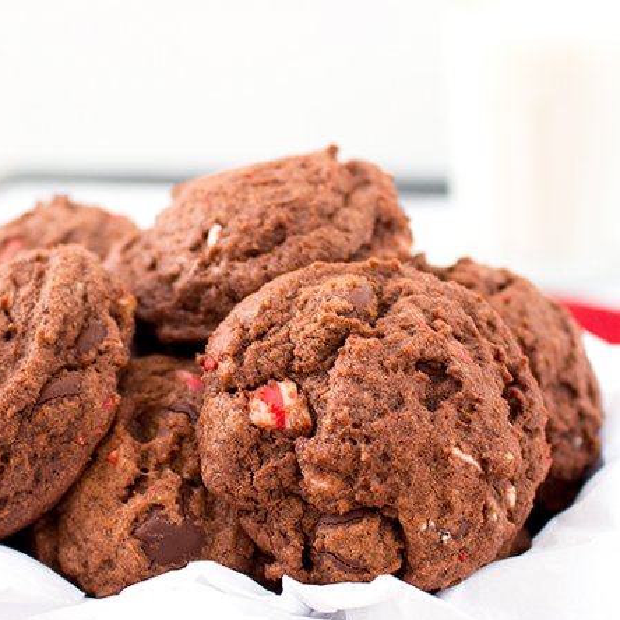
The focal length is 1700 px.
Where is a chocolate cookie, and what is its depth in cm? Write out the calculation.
Location: (372, 425)
Edges: (207, 352), (534, 495)
Size in the image = √((534 - 207)² + (495 - 352)²) = 357 px
Actual size ≈ 6.4 cm
Depth = focal length · actual size / size in the image = 1700 · 6.4 / 357 = 30.5 cm
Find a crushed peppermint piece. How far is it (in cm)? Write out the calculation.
Location: (279, 408)
Edges: (250, 398), (310, 418)
Size in the image = √((310 - 250)² + (418 - 398)²) = 63 px
Actual size ≈ 1.1 cm
Depth = focal length · actual size / size in the image = 1700 · 1.1 / 63 = 29.7 cm
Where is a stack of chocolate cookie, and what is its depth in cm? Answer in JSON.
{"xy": [268, 400], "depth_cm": 30.9}
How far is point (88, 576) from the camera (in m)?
0.32
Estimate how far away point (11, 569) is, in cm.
31.5
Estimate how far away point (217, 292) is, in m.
0.34
